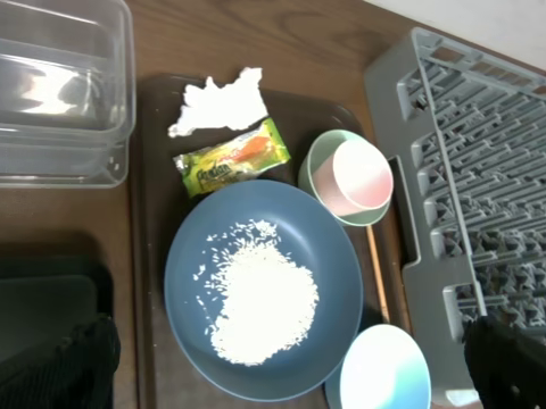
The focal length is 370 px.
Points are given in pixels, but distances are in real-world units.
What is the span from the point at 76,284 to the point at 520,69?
2.409 feet

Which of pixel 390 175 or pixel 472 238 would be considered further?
pixel 472 238

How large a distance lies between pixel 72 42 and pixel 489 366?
40.0 centimetres

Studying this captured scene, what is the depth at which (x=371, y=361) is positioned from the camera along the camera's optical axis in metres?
0.41

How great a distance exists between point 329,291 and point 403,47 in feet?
1.16

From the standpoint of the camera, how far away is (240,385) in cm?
32.4

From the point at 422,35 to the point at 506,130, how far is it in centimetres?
25.6

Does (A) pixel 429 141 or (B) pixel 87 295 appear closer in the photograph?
(B) pixel 87 295

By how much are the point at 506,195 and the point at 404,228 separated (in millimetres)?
267

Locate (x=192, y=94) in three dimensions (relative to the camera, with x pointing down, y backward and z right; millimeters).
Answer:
(-119, -404, -86)

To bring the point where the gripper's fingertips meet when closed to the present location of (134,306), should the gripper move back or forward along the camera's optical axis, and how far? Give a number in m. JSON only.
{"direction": "forward", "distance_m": 0.239}

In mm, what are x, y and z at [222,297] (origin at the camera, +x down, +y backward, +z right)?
(91, -366, -49)

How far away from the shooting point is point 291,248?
418 millimetres

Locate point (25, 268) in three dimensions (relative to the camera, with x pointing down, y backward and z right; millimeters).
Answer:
(52, -304, -198)

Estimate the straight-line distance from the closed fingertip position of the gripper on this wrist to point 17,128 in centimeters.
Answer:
24.4

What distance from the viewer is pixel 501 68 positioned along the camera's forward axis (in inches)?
24.09

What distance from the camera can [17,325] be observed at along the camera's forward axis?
29.4cm

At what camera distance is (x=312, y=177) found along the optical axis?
1.356 ft

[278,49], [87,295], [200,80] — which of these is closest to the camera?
[87,295]

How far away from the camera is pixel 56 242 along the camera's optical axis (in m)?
0.32

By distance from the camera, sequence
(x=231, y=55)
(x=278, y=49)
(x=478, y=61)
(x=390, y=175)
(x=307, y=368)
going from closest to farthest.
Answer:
(x=307, y=368), (x=390, y=175), (x=231, y=55), (x=278, y=49), (x=478, y=61)

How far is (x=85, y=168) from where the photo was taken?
0.33m

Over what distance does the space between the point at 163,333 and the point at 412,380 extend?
27.6 centimetres

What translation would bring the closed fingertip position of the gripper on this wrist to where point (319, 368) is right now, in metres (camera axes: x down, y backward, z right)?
(0.125, -0.259, 0.041)

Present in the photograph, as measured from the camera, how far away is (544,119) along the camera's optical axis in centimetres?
70.4

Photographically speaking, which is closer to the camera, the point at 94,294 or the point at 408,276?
the point at 94,294

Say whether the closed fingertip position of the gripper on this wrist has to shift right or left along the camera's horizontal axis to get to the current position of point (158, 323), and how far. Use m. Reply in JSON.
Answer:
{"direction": "left", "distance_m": 0.106}
